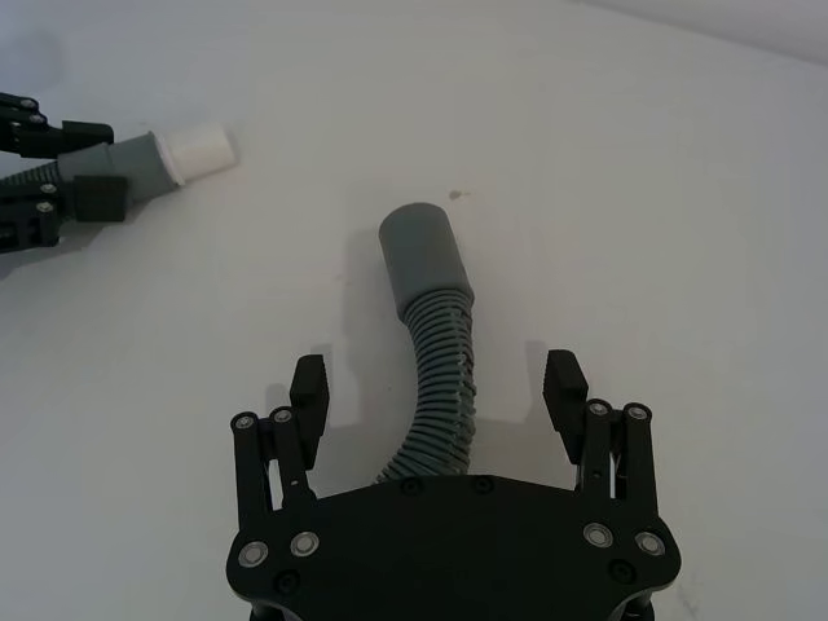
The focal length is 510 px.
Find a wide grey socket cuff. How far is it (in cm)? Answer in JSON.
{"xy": [421, 256], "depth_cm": 15.4}
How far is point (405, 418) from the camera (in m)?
0.161
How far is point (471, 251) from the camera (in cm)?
18.6
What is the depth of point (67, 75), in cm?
24.1
